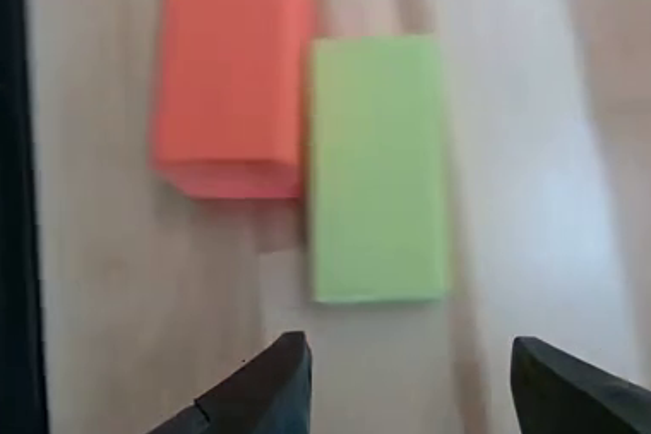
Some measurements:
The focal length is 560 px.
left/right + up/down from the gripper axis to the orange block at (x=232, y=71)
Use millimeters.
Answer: You'd move 37 mm to the left and 52 mm up.
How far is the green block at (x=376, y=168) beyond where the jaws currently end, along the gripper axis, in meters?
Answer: 0.028 m in the pointing direction.
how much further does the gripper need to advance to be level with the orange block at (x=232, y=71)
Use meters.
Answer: That'd be 0.022 m.
